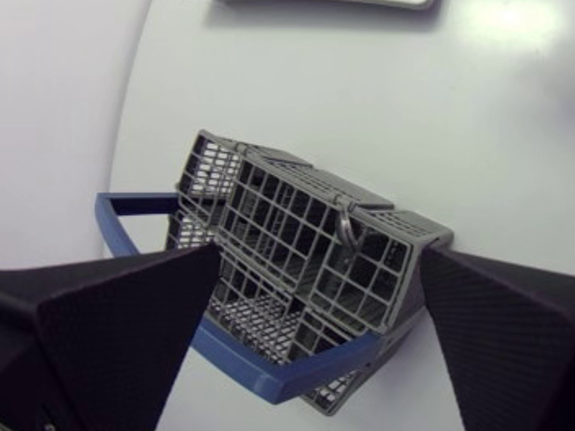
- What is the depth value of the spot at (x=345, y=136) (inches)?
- 14.3in.
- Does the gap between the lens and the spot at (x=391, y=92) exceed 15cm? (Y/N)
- Y.
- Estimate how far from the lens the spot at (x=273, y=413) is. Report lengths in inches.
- Depth: 17.1in.
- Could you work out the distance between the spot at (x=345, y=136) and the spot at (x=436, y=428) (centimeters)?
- ~31.7cm
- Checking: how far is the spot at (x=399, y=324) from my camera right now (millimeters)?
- The camera is 234mm from the spot at (x=399, y=324).
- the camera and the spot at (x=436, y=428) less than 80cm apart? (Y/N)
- Y.
